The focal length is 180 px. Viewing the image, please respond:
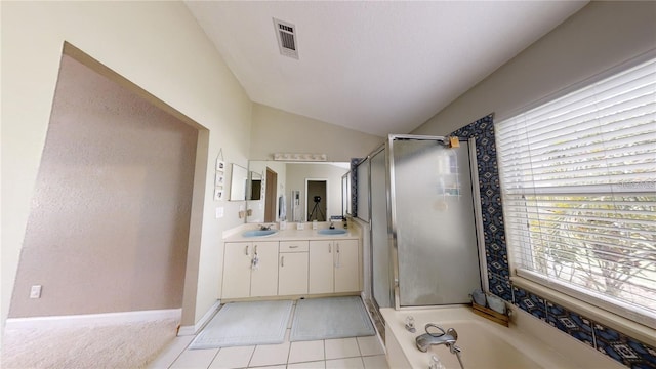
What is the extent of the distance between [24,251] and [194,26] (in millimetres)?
3025

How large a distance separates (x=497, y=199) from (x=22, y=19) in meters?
2.78

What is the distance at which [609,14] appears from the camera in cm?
93

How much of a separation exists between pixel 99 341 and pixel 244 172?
2094 millimetres

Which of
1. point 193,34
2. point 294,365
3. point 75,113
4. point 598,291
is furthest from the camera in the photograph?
point 75,113

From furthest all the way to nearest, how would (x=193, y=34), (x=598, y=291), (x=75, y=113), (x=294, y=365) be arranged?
(x=75, y=113)
(x=193, y=34)
(x=294, y=365)
(x=598, y=291)

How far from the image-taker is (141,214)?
6.63 ft

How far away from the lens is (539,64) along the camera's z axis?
3.95 feet

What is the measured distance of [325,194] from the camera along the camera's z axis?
118 inches

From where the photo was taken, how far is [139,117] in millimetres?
2051

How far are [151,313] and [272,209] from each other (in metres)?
1.70

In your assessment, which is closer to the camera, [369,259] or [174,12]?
[174,12]

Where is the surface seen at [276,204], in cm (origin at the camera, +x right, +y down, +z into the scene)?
(-83, 32, 294)

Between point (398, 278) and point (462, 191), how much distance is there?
3.23 ft

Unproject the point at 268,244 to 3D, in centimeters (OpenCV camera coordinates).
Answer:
(-76, 76, 231)

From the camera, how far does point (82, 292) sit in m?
1.92

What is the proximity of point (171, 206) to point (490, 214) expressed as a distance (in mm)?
3165

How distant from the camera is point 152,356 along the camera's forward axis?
58.9 inches

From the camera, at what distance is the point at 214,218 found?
2045mm

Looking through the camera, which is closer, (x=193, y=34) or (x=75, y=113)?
(x=193, y=34)

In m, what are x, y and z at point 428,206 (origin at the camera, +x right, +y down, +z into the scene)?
(0.91, 0.20, 1.65)

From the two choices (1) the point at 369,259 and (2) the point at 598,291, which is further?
(1) the point at 369,259

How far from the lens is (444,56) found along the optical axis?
1.45 m
